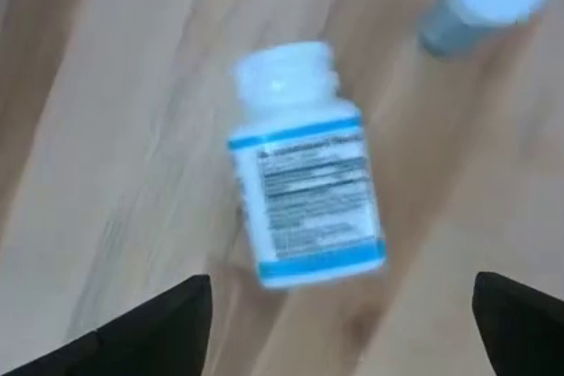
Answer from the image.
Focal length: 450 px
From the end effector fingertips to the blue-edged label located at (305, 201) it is 54 mm.
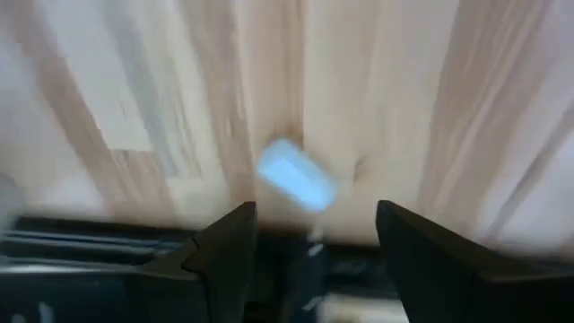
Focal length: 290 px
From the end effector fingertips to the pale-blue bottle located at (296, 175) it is 119 mm.
